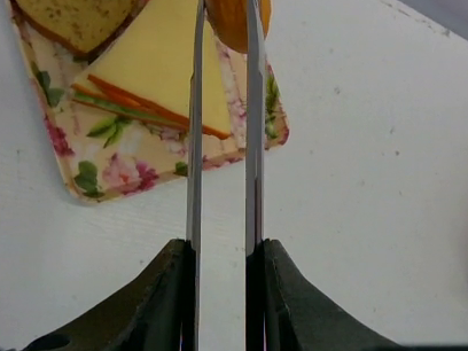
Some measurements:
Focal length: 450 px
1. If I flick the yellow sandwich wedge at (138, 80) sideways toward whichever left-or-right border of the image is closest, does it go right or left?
Left.
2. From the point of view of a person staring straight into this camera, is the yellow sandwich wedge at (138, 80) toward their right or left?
Right.
